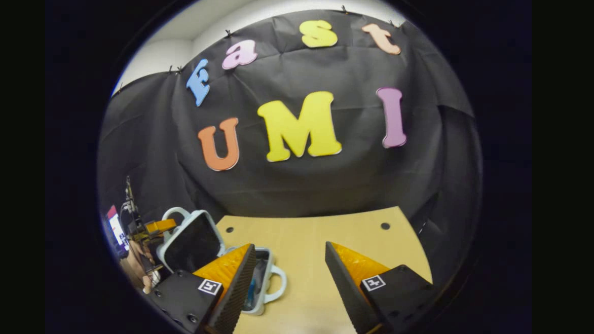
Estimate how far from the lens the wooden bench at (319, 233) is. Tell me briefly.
Looks like 69.4 cm.
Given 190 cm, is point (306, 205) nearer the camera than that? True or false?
True
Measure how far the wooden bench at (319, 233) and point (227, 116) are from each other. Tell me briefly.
Looks like 86.7 cm.
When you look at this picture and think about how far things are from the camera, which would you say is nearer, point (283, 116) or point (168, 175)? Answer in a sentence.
I'd say point (283, 116).
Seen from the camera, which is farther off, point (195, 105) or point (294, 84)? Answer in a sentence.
My answer is point (195, 105).
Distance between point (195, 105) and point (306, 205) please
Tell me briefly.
Around 103.8 cm, point to point.
